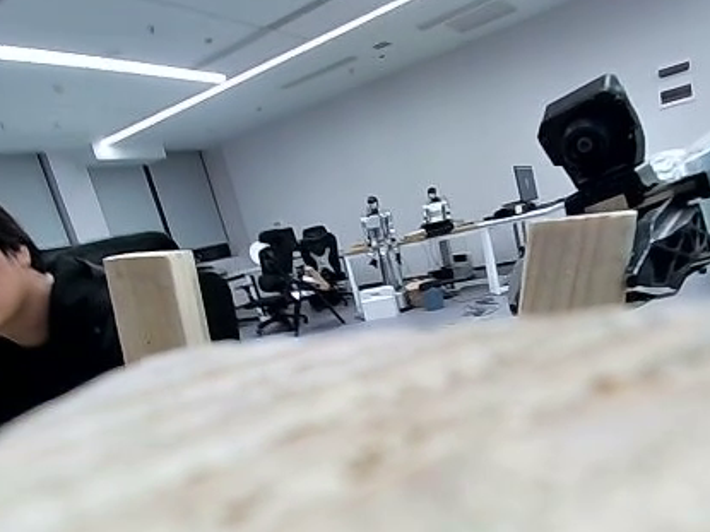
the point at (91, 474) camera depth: 46 millimeters
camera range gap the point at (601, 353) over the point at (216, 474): 23 millimeters
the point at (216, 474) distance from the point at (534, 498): 27 millimeters
